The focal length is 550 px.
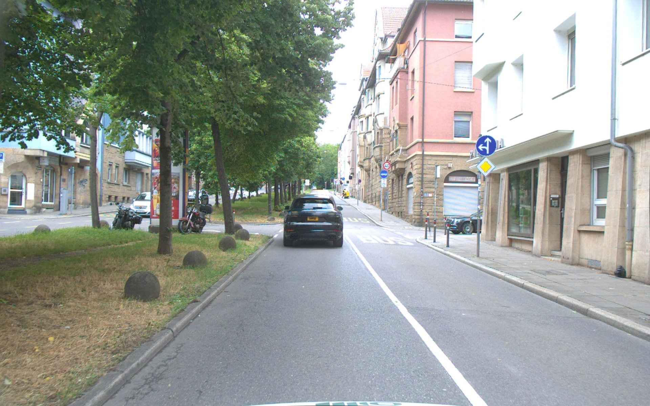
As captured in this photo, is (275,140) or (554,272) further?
(275,140)

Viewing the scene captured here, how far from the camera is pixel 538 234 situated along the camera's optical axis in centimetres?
1618

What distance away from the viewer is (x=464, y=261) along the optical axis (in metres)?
15.5

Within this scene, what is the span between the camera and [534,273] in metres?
12.1

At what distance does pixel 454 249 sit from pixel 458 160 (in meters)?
19.4

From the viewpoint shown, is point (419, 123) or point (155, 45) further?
point (419, 123)

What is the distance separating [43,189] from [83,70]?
89.2 ft

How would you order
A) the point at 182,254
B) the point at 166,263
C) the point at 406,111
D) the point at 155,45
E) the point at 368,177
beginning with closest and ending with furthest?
1. the point at 155,45
2. the point at 166,263
3. the point at 182,254
4. the point at 406,111
5. the point at 368,177

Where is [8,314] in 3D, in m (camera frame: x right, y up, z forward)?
(-3.49, -1.18, 5.94)

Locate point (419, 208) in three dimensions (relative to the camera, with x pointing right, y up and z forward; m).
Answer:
(5.95, -0.55, 36.56)

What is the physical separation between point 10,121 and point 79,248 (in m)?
3.41

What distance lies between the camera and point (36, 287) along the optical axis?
299 inches

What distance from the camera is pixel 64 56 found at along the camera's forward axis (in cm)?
1270

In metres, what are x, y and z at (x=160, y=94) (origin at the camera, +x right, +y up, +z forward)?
(-2.18, 1.29, 7.03)

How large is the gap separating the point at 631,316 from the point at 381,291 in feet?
12.4

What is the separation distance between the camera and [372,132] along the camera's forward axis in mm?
67660

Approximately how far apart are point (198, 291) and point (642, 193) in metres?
9.00

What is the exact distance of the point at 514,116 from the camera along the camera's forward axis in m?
18.3

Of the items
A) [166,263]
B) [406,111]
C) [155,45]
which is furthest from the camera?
[406,111]

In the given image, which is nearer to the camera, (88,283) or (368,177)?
(88,283)

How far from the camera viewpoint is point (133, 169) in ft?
178

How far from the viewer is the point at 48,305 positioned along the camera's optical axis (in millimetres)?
6783

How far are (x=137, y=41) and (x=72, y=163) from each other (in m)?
35.9
